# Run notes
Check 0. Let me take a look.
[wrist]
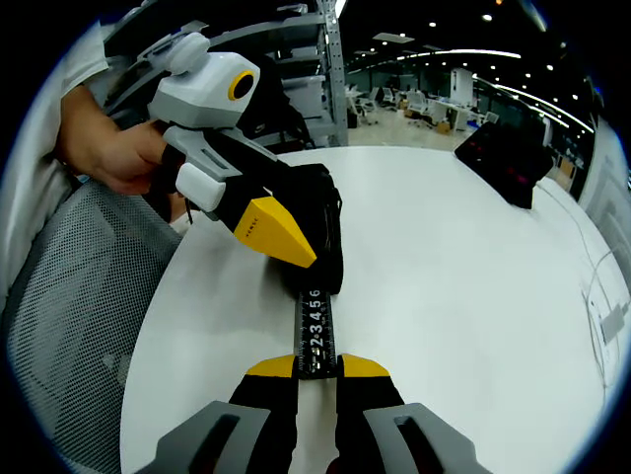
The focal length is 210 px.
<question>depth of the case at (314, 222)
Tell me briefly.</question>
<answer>Close to 5.5 in.</answer>
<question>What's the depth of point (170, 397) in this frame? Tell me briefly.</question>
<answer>Its depth is about 4.1 in.</answer>
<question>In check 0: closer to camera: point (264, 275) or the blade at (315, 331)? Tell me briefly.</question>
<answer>Pretty sure it's the blade at (315, 331).</answer>
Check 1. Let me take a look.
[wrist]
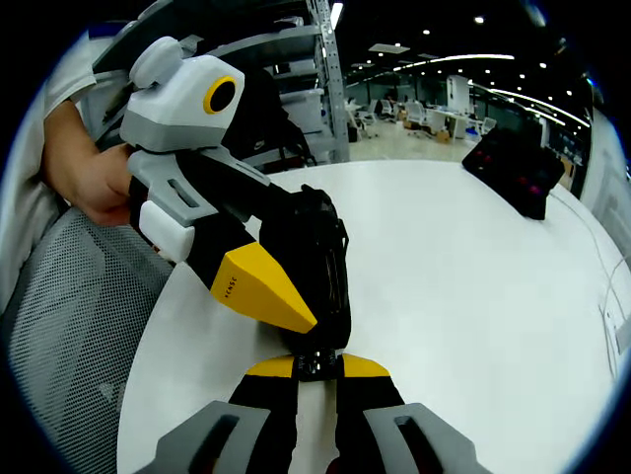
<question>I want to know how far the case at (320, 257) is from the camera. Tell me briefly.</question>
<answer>Approximately 4.3 in.</answer>
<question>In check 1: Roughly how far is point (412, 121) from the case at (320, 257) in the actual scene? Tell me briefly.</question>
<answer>Close to 188.0 in.</answer>
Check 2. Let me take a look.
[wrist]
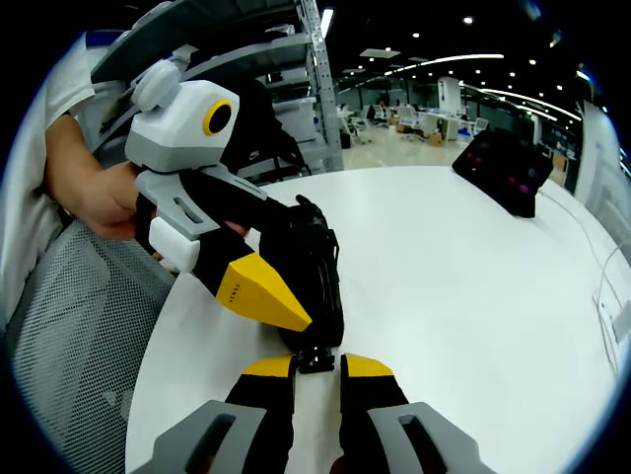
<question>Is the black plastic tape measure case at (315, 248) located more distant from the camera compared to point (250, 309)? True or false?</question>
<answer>True.</answer>
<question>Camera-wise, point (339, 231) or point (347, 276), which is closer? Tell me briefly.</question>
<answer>Point (347, 276) is nearer.</answer>
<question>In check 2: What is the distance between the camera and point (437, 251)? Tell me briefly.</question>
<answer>Close to 8.2 in.</answer>
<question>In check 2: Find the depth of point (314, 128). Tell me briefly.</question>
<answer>It's 37.8 in away.</answer>
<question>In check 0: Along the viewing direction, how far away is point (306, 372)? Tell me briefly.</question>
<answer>Approximately 4.1 in.</answer>
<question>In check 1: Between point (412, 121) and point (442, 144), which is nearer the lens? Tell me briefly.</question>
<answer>Point (442, 144) is closer.</answer>
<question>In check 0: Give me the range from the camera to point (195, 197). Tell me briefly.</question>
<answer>I'd say 4.2 in.</answer>
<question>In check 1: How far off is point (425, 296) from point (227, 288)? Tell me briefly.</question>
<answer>5.9 in or so.</answer>
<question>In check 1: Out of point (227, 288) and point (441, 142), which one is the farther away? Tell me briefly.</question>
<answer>Point (441, 142) is the farther one.</answer>
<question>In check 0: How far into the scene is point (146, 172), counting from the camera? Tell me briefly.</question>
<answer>Estimated at 5.1 in.</answer>
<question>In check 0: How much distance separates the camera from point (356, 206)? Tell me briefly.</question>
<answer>The camera is 9.9 in from point (356, 206).</answer>
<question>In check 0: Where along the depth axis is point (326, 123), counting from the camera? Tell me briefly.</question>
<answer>Depth: 33.9 in.</answer>
